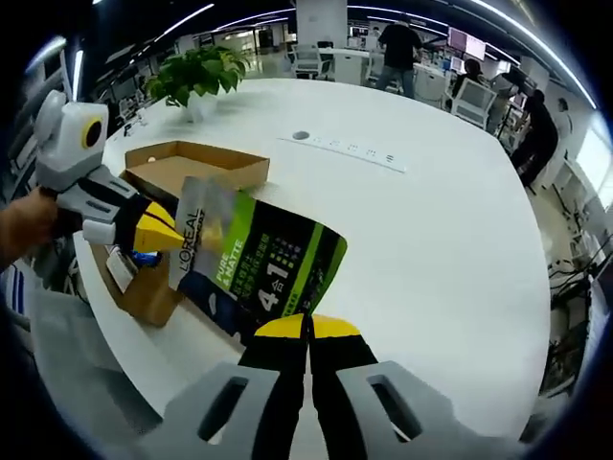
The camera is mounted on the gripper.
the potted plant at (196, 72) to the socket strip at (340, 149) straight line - 53.1 cm
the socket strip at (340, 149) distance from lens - 41.0 cm
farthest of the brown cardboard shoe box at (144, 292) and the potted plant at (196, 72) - The potted plant
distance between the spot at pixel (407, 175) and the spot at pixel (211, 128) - 56.7 cm
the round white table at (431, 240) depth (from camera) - 26.7 cm
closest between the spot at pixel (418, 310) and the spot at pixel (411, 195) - The spot at pixel (418, 310)
